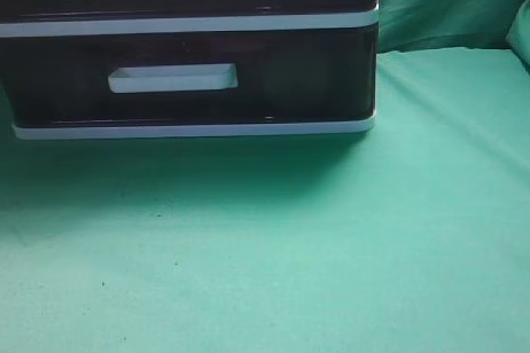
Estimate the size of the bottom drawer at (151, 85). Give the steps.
Actual size ≈ 33.4 cm
Edges: (7, 90), (374, 78)
Apparent size = √((374 - 7)² + (90 - 78)²) = 367 px
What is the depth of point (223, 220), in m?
0.415
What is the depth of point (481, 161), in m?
0.462
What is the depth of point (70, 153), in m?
0.510
